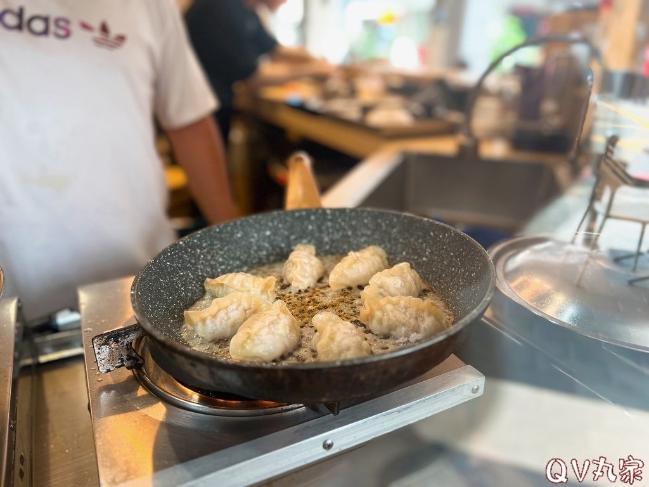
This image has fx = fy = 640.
How much is the distance from the metal faucet near 475,91 to the pan-fried dumpling near 405,317? A rough figure will do. Spell it out.
fifty-eight centimetres
How much is the distance from the gas burner near 198,394 to the pan rim near 333,363? A rough figure will do. Spell it out.
fourteen centimetres
How much is the distance from the stainless steel sink near 463,189 to point 412,409? A rough figure will do. Spell it out.
one hundred centimetres
How much is the distance from point 627,297 to point 530,92? A rough figure will do. Spell it out.
one hundred three centimetres
Depth of the pan-fried dumpling near 405,317 from the viewer? A rough figure will do. Spell it out.
fifty-two centimetres
What's the depth of the metal faucet near 475,91 in this frame? A rough figure will do. Spell it out.
ninety-nine centimetres
Does the camera see the pan rim near 333,363 at a greater distance than the stainless steel sink near 463,189? Answer yes or no.
no
Is it the case that point 40,418 is closer to the camera than point 412,409? Answer yes or no.
no
